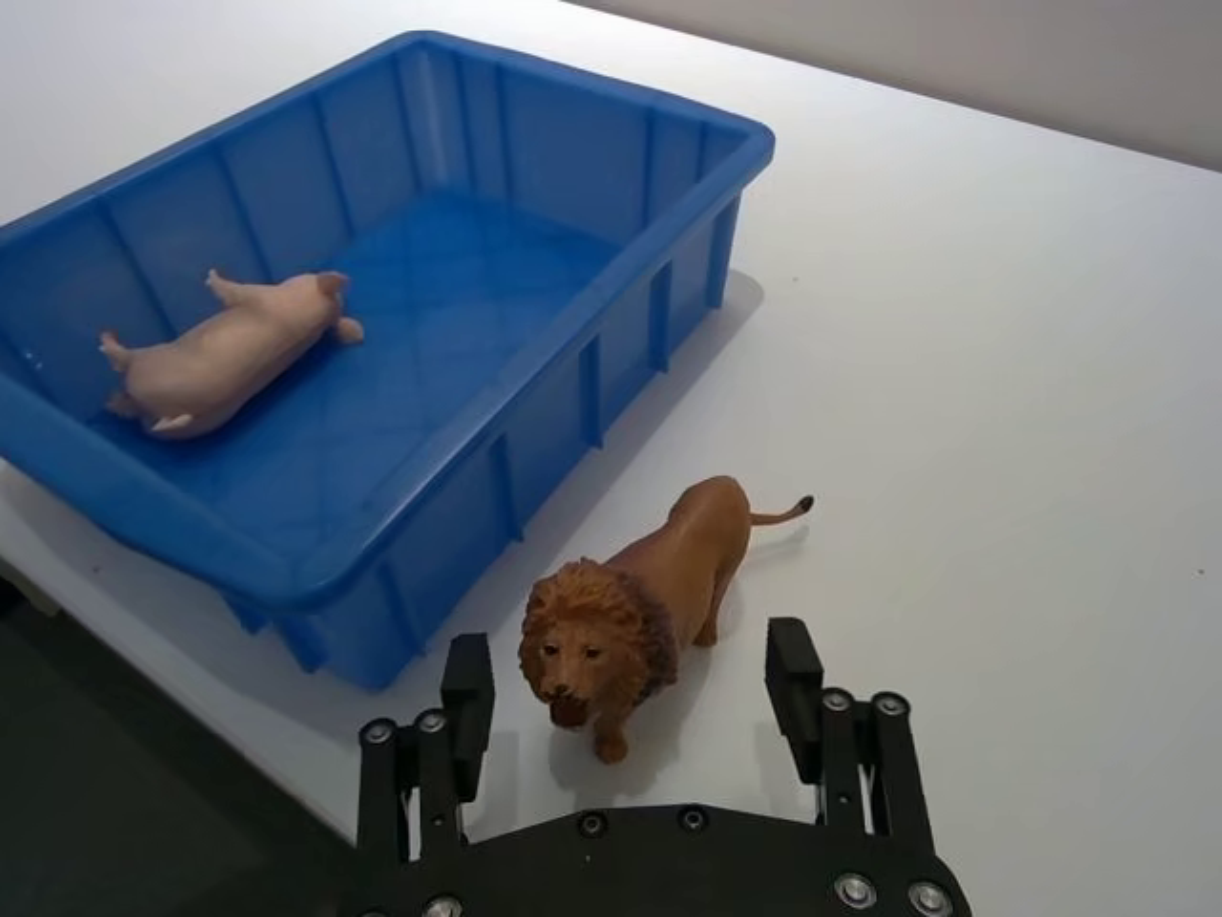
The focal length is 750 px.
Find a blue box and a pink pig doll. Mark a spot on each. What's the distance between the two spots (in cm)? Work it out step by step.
Blue box: pixel (611, 363), depth ≈ 24.8 cm
Pink pig doll: pixel (230, 352), depth ≈ 25.1 cm
Difference across the image ≈ 12.8 cm
Depth difference = 25.1 − 24.8 = 0.3 cm
Straight-line distance = √(difference across the image² + depth difference²) = √(12.8² + 0.3²) = 12.8 cm
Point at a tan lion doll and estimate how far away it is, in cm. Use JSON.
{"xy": [642, 591], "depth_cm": 16.1}
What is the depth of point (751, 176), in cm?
26.3
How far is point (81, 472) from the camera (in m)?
0.165
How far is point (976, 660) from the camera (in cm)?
21.7
